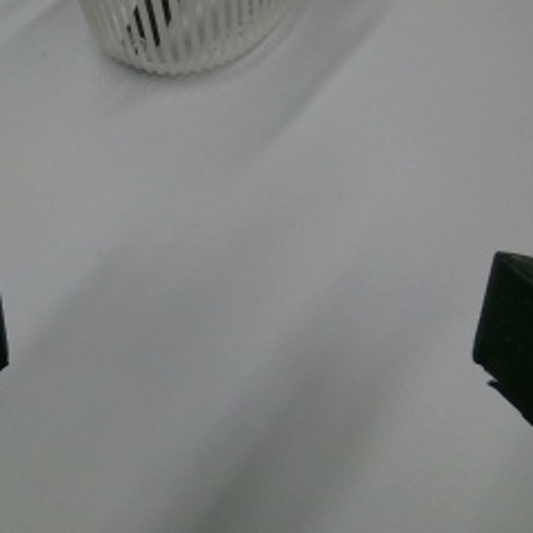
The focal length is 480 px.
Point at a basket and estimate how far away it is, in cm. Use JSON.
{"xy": [185, 32], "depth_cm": 23.0}
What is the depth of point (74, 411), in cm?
18.6
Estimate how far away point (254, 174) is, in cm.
22.7
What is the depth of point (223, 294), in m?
0.202
